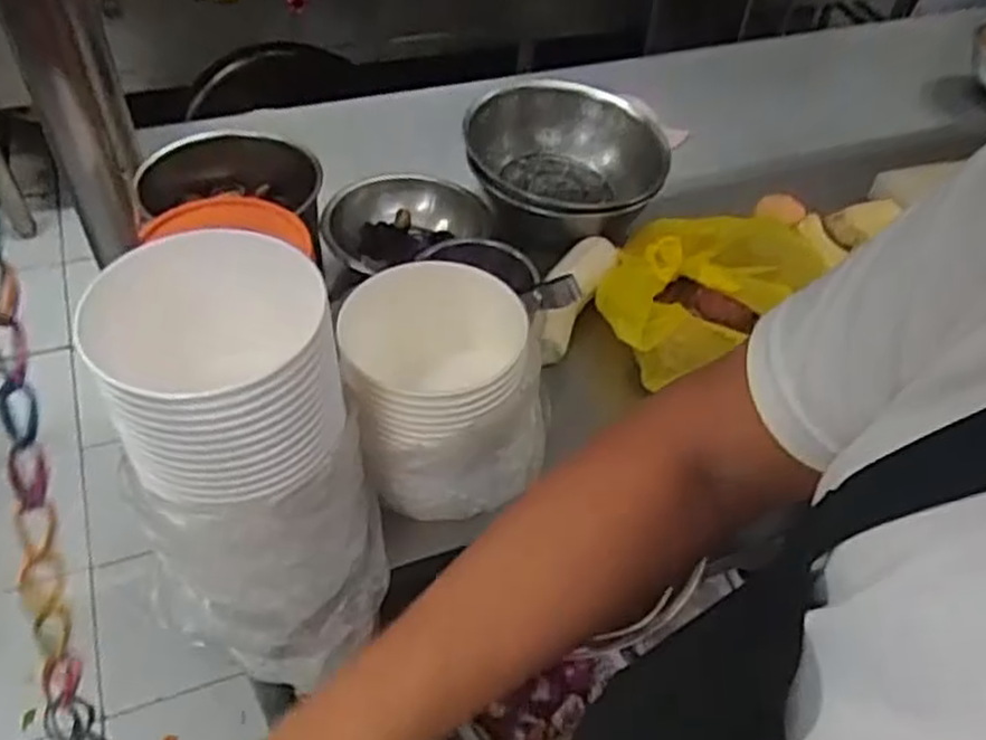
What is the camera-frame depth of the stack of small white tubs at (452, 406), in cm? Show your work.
Edge pixels: (436, 260), (436, 521)
Real span across the view ≈ 20.5 cm
Span in pixels = 521 - 260 = 261 px
Focal length ≈ 830 px
Distance = focal length × real span / span in pixels = 830 × 20.5 / 261 = 65.2 cm
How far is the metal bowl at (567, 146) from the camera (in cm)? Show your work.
Edge pixels: (465, 148), (671, 148)
Real span across the view ≈ 23.9 cm
Span in pixels = 671 - 465 = 206 px
Distance = focal length × real span / span in pixels = 830 × 23.9 / 206 = 96.3 cm
